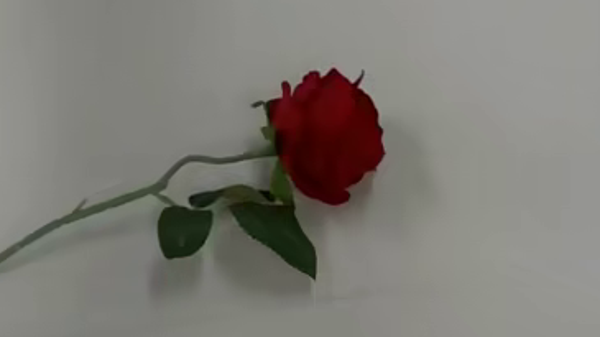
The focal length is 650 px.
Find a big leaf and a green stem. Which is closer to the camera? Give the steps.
Big leaf: at (278, 229), depth ≈ 38.3 cm
Green stem: at (163, 181), depth ≈ 44.8 cm
Compare the depths: 38.3 < 44.8
Closer: big leaf
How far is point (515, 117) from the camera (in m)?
0.413
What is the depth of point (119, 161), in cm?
46.3
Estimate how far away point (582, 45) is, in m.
0.423
